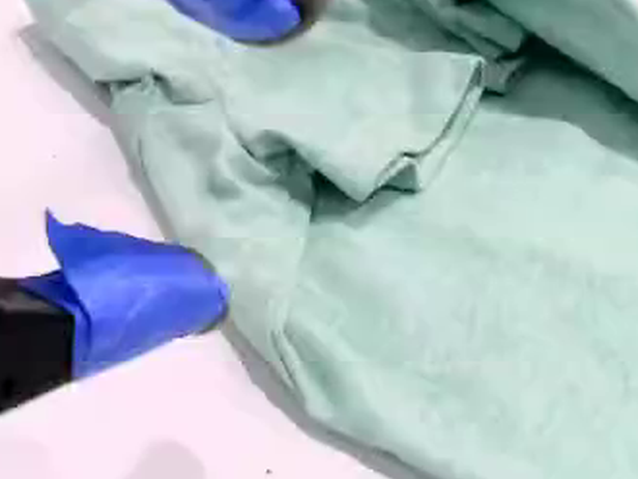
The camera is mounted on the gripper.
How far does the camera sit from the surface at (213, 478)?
14.7 cm.
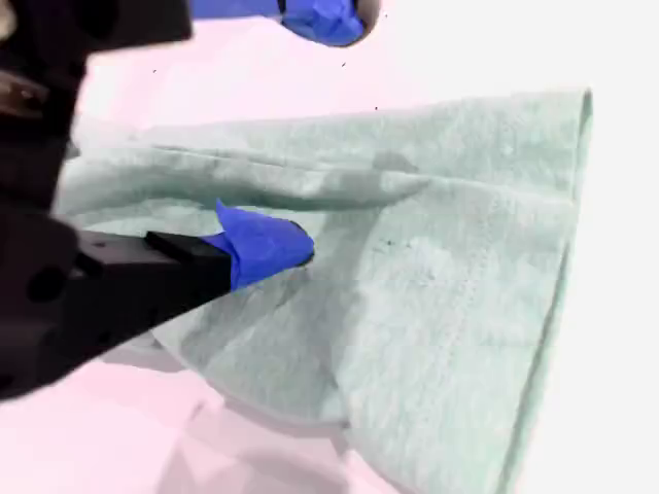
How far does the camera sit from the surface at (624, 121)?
14.3 cm.
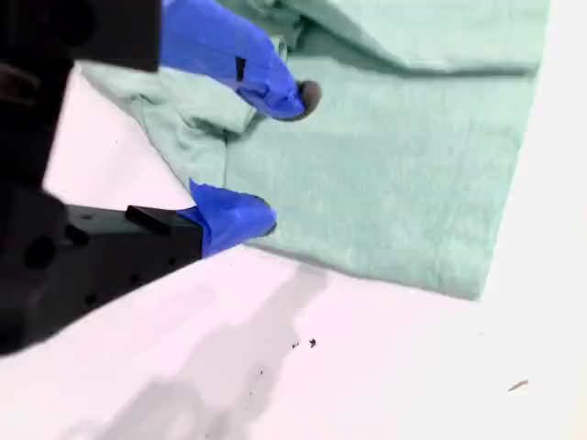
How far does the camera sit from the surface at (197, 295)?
18.3 cm.
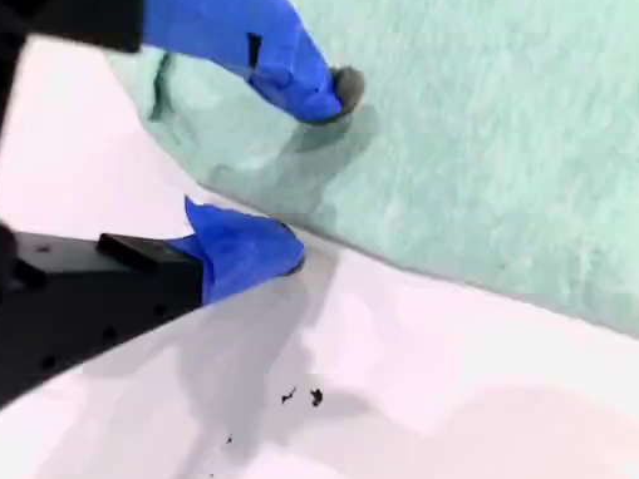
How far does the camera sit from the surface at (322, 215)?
14.4 cm.
